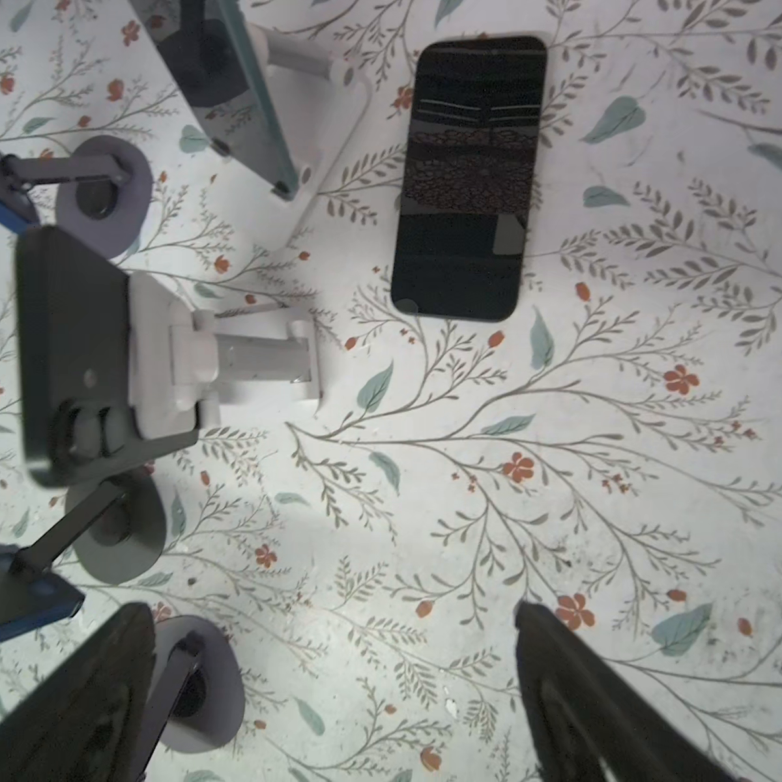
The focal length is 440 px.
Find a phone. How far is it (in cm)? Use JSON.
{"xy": [472, 148], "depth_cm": 24.7}
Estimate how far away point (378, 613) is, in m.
0.26
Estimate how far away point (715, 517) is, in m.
0.22
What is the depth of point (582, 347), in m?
0.24
